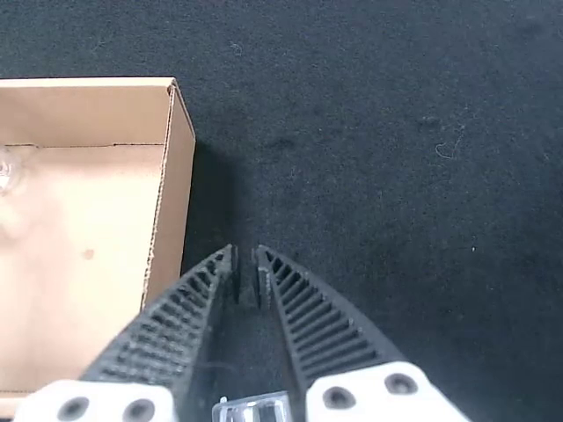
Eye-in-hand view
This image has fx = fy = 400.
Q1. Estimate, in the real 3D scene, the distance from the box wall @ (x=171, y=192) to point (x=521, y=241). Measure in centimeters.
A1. Approximately 17.9 centimeters.

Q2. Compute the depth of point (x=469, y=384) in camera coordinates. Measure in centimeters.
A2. Depth: 18.0 centimeters.

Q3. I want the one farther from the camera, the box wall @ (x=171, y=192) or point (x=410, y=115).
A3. Point (x=410, y=115), by depth.

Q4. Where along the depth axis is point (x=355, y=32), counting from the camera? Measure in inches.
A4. Around 10.8 inches.

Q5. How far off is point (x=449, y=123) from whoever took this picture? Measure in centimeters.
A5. 24.0 centimeters from the camera.

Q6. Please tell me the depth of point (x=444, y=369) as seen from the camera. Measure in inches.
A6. It's about 7.2 inches away.

